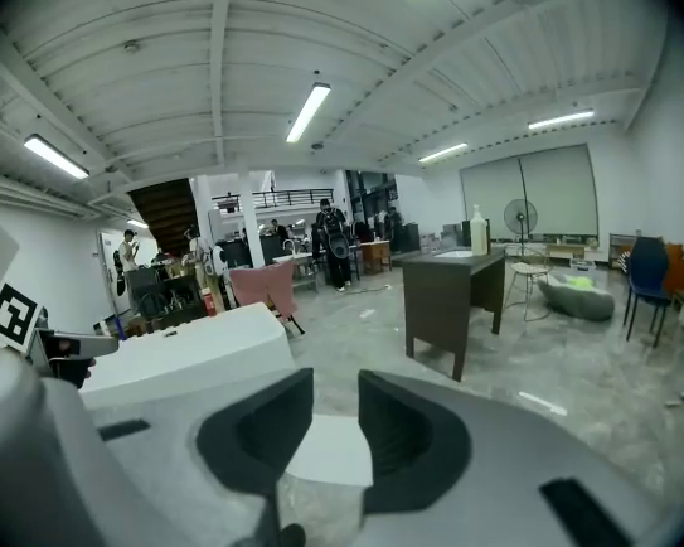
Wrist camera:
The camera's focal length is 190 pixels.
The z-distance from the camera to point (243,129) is 2.20 m.
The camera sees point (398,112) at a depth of 2.46 m.
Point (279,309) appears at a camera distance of 1.77 m.
